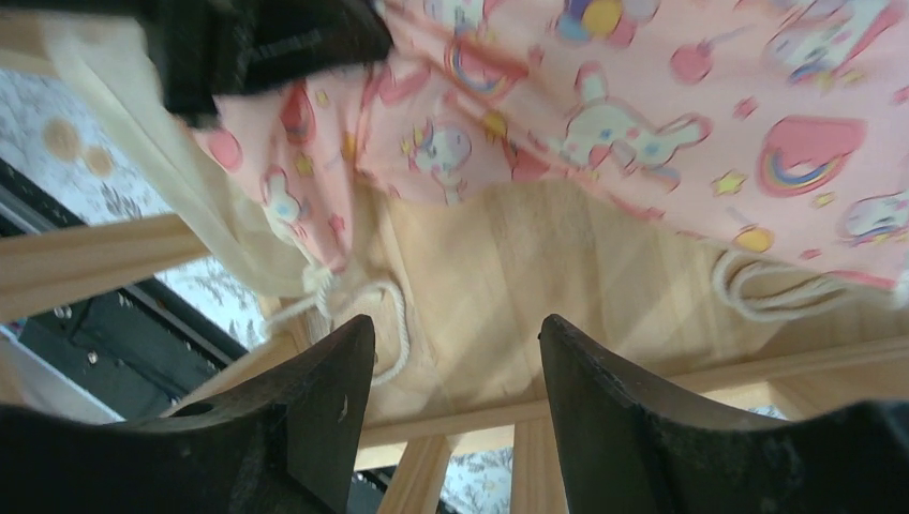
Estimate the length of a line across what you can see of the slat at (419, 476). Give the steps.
Actual span ≈ 2.9 cm
Edge pixels: (396, 471), (441, 482)
Span in pixels = √((441 − 396)² + (482 − 471)²) = 46 px
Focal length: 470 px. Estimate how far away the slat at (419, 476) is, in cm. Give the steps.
Depth = focal length × actual span ÷ span in pixels = 470 × 2.9 ÷ 46 = 29.6 cm
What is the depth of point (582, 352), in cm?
10.3
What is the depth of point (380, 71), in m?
0.213
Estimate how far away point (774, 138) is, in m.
0.187
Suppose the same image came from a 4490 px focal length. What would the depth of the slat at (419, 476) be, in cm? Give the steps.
Depth = focal length × actual span ÷ span in pixels = 4490 × 2.9 ÷ 46 = 283.1 cm
